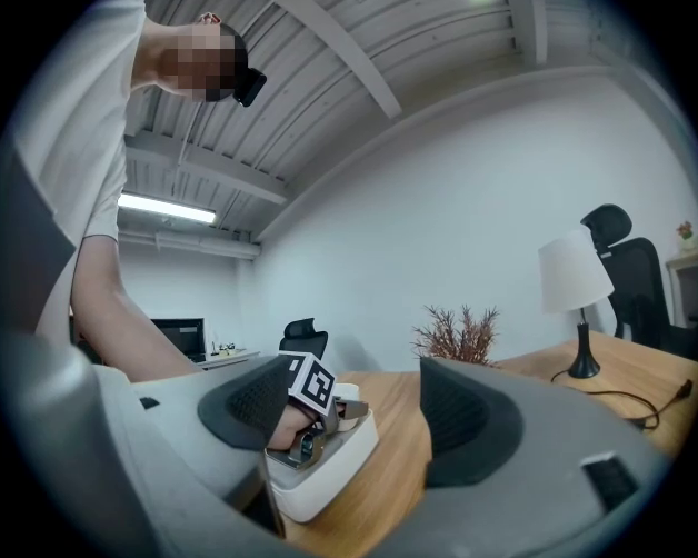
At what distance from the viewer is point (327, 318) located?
5.429 feet

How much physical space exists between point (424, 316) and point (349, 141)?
5.816 feet

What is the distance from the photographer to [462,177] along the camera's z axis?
929mm

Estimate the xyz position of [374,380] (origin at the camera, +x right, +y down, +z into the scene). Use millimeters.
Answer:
(109, 448, 665)

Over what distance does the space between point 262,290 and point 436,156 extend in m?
2.838

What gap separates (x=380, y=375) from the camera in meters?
0.717

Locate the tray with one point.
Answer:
(326, 472)

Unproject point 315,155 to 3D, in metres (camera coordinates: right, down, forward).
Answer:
(-0.408, -1.481, 1.709)

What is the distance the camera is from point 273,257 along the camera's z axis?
2.378m

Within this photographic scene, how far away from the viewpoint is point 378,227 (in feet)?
4.382

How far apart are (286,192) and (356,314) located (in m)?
1.823

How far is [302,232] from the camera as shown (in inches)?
77.11

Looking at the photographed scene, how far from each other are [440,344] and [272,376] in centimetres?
45.0

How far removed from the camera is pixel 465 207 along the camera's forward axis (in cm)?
93.5

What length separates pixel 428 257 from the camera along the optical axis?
1.093 meters

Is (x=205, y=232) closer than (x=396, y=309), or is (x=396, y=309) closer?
(x=396, y=309)

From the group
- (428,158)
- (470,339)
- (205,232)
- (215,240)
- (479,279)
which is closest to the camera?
(470,339)

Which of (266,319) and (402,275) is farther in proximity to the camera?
(266,319)
